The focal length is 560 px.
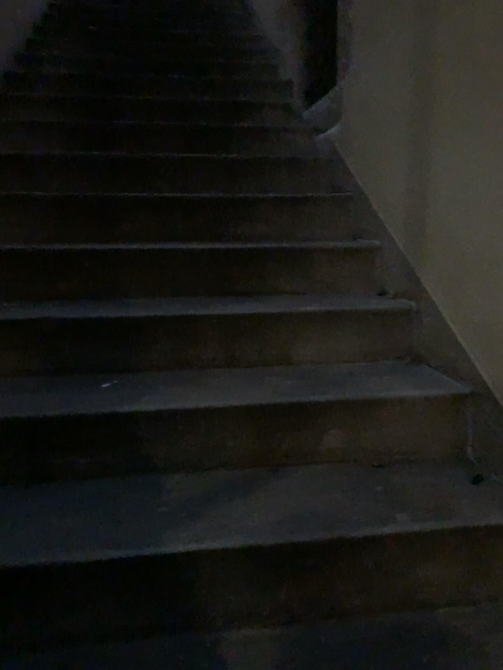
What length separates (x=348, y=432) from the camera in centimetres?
143

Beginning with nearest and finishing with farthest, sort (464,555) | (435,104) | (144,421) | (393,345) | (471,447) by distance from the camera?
(464,555) < (144,421) < (471,447) < (435,104) < (393,345)

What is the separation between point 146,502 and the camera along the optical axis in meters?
1.23

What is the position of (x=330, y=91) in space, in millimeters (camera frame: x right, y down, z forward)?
(384, -1138, 2689)

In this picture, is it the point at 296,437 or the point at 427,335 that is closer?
the point at 296,437

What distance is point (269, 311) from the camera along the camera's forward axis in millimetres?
1703

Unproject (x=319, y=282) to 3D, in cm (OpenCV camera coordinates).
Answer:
(25, -16, 198)

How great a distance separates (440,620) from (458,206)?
39.1 inches

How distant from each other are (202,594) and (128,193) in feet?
5.42

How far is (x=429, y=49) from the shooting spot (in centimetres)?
161

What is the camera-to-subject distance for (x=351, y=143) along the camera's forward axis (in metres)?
2.35

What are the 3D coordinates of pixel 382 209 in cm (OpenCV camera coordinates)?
(48, -43, 204)

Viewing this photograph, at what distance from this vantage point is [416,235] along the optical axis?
68.9 inches

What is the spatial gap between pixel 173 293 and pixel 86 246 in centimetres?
34

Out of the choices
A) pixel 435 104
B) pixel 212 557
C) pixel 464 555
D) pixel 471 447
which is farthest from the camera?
pixel 435 104

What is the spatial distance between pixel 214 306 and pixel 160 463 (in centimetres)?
55

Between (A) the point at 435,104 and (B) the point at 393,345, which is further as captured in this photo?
(B) the point at 393,345

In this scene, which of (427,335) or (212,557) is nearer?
(212,557)

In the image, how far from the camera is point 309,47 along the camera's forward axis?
3.26 m

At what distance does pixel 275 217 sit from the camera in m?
2.27

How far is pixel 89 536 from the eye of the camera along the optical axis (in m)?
1.09

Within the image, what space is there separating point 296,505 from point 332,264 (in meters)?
1.04

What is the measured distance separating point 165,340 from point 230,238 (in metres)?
0.63
